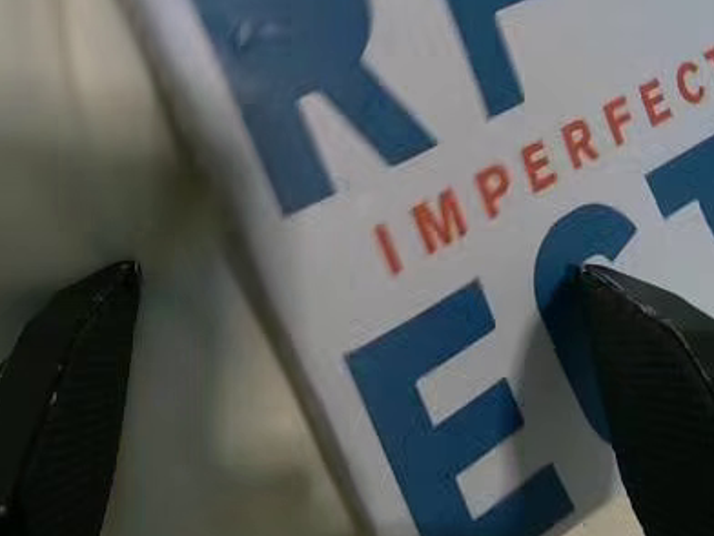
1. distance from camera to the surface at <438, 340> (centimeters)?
10.9 centimeters
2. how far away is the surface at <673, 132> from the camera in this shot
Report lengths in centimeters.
12.6 centimeters
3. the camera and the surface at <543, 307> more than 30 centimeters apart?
no
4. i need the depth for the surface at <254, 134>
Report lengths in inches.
3.7 inches
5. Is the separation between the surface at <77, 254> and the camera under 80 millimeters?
no
